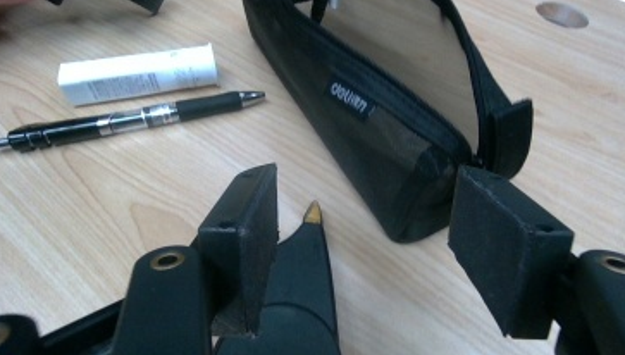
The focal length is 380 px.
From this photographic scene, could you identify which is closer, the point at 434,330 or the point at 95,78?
the point at 434,330

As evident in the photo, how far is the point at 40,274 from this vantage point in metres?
0.169

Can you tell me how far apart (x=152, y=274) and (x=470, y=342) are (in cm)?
14.7

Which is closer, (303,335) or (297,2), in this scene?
(303,335)

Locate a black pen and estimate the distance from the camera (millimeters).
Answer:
[126,121], 218 millimeters

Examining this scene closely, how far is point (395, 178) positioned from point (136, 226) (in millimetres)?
126

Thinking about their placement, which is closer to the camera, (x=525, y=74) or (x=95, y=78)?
(x=95, y=78)

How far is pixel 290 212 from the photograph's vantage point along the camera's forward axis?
19.6cm

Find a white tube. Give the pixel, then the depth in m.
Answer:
(140,74), 0.227 m

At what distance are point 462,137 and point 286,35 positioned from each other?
0.095m

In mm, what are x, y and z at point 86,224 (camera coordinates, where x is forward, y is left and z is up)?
(185, 109, -23)

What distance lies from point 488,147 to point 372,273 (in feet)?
0.262

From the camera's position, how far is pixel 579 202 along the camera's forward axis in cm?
21.1

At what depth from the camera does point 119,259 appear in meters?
0.175

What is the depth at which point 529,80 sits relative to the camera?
28.2 cm

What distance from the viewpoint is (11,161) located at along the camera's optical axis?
20.6cm

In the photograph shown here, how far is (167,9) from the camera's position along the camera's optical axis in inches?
12.13

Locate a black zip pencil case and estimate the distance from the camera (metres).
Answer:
(395, 116), 0.149 metres

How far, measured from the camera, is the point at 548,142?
240 millimetres

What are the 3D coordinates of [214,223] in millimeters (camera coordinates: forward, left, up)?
(72, 19, -9)
